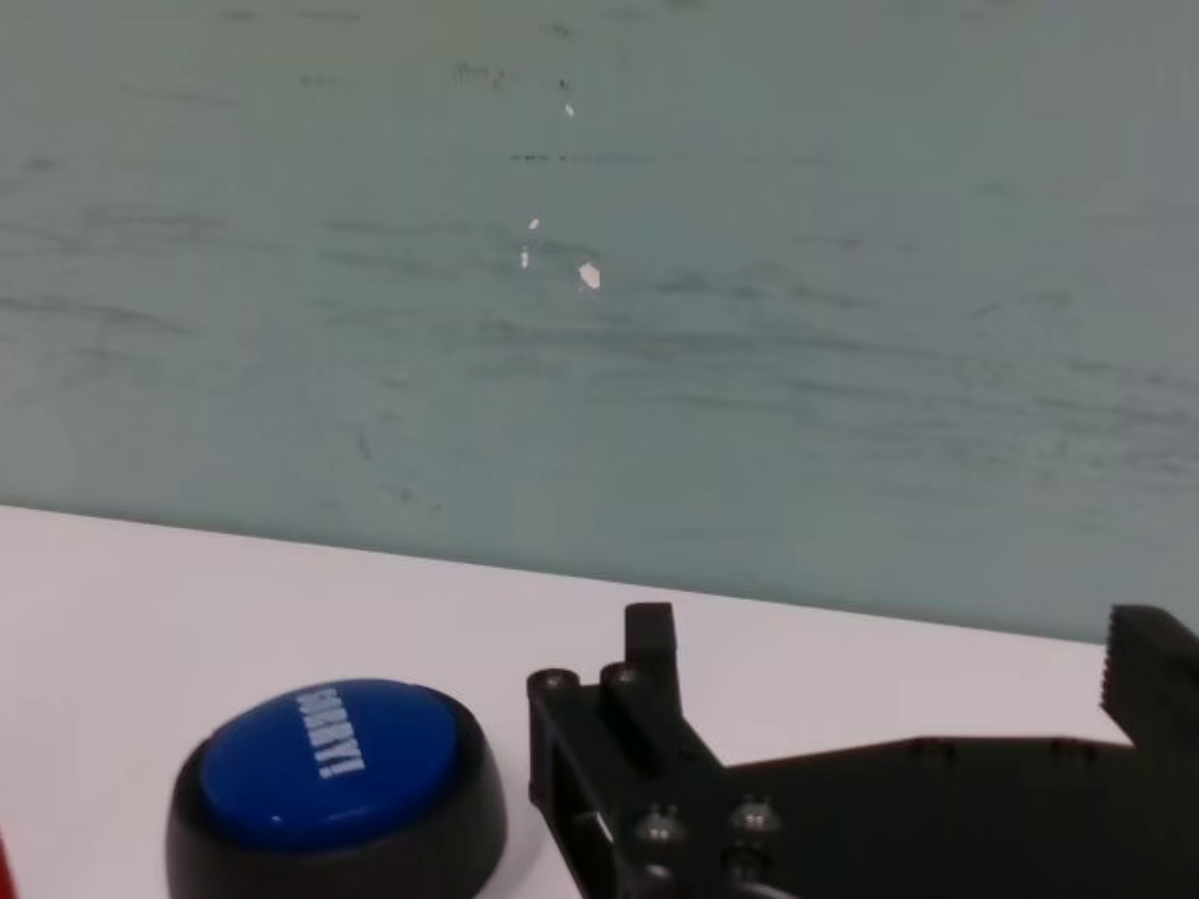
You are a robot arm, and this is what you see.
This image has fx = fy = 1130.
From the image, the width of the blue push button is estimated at 6.3 cm.
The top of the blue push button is 4.2 cm above the table.
